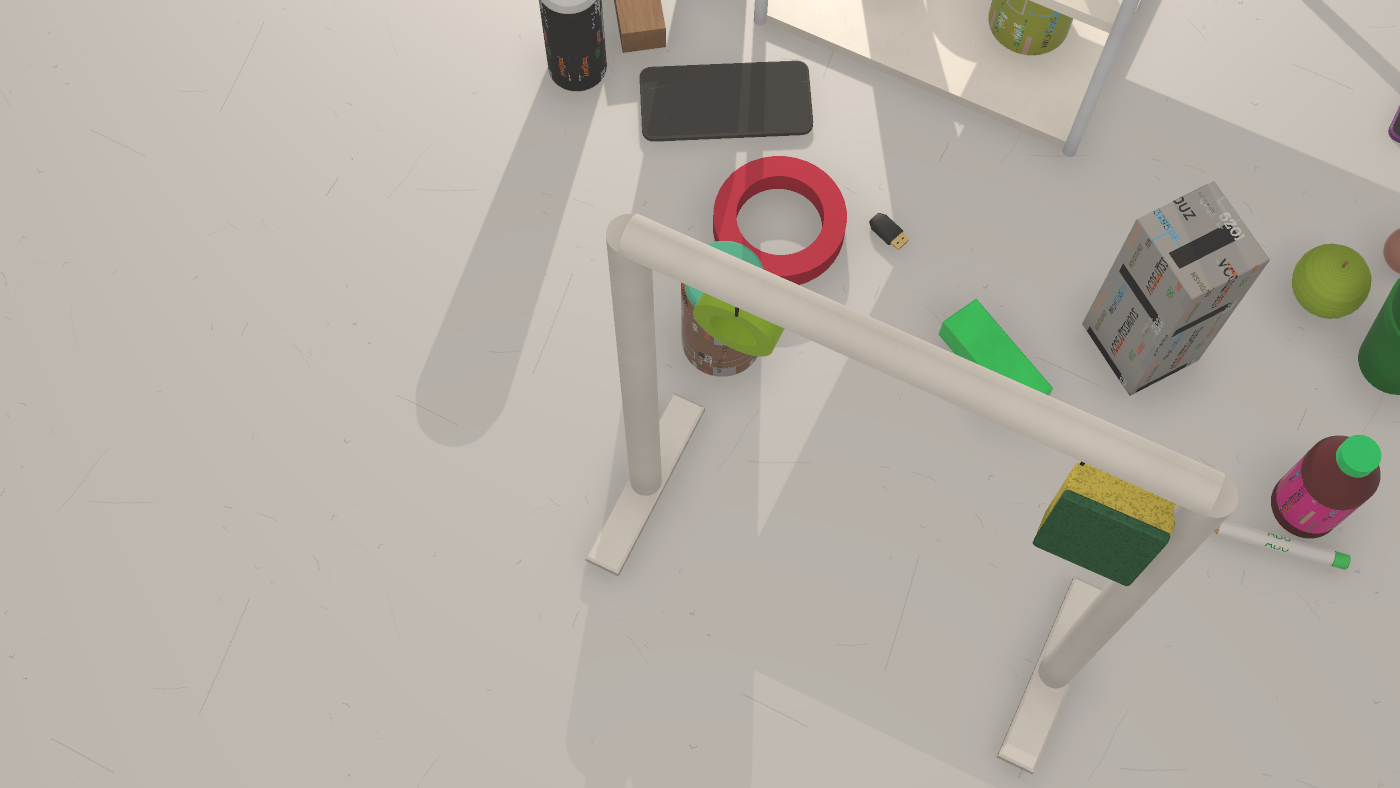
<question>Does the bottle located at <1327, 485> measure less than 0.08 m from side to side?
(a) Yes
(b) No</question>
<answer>a</answer>
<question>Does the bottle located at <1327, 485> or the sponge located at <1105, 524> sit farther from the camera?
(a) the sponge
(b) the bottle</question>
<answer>b</answer>
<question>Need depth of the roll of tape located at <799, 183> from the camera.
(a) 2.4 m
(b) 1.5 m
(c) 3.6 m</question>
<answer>b</answer>
